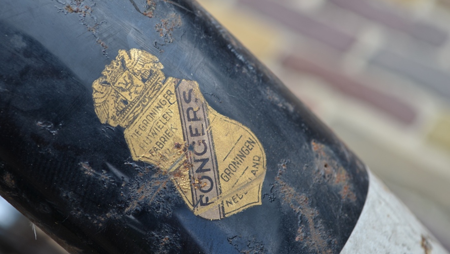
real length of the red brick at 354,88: 7.3 inches
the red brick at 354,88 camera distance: 37.6 inches
